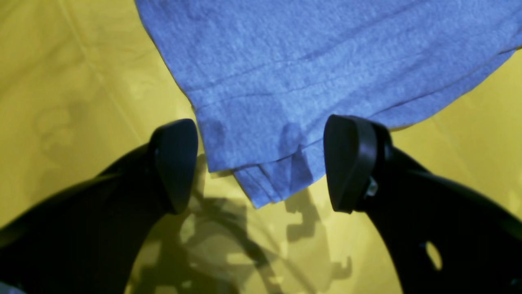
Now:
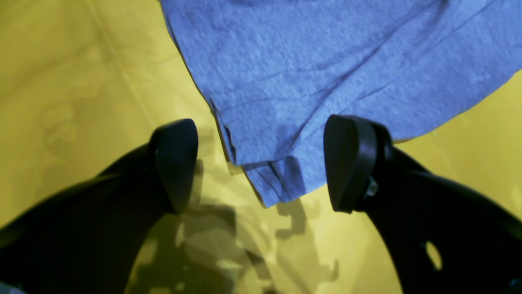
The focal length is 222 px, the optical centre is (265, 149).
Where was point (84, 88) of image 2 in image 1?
[57, 92]
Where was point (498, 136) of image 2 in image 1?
[505, 117]
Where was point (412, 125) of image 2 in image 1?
[412, 110]
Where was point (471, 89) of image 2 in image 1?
[475, 67]
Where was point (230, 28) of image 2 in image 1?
[208, 17]
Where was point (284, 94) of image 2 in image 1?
[271, 86]
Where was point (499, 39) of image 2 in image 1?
[504, 11]
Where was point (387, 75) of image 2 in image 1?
[382, 57]
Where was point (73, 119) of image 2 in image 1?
[48, 126]
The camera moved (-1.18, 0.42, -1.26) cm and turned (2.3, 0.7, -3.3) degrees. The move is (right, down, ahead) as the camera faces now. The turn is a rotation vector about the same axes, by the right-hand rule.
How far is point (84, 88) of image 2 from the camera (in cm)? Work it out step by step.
Same point in image 1: (57, 92)
Lens distortion: small
Corrected for the turn = (57, 92) rotated by (-2.3, -0.7, 3.3) degrees = (57, 89)
Parallax in x = 57 - 84 = -27 px
Pixels from centre = 57 - 265 = -208 px
Depth = (focal length × move right - pixels from centre × move ahead) / parallax = (222 × (-1.18) - (-208) × (-1.26)) / (-27) = (-261.96 - 262.08) / (-27) = -524.04 / (-27) = 19.4 cm
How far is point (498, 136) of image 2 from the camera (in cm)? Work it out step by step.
Same point in image 1: (505, 117)
Lens distortion: too large to triangulate
Estimated depth ≈ 22.5 cm
